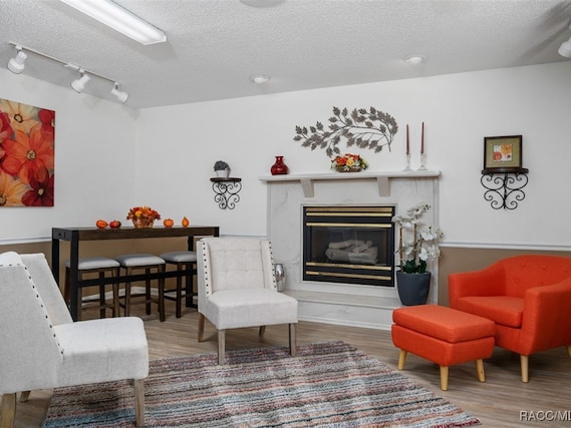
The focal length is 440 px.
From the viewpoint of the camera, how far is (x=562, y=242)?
3.92 m

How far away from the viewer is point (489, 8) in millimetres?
2861

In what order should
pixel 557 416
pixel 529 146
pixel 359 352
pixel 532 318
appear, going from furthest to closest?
pixel 529 146, pixel 359 352, pixel 532 318, pixel 557 416

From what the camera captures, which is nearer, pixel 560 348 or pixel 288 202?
pixel 560 348

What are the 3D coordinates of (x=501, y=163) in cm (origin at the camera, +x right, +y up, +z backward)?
(196, 46, -405)

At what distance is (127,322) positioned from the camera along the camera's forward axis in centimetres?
246

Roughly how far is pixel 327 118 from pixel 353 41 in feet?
4.44

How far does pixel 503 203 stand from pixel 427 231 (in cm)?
70

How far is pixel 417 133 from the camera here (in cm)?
440

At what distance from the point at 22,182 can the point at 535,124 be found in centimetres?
483

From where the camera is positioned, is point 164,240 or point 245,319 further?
point 164,240

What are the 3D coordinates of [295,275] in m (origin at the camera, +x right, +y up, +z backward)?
(0.11, -0.68, -4.90)

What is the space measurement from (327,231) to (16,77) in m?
3.47

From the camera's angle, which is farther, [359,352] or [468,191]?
[468,191]

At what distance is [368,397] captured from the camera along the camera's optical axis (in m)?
2.55

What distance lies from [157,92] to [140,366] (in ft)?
11.7

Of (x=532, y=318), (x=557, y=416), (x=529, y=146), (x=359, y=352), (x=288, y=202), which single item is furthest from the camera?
(x=288, y=202)

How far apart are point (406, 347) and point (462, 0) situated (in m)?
2.24

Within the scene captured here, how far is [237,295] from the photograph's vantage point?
10.8ft

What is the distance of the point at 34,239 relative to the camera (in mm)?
4316

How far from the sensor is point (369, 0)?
108 inches

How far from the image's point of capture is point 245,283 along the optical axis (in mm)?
3621

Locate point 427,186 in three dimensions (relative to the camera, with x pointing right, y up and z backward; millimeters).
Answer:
(1395, 265, -4347)
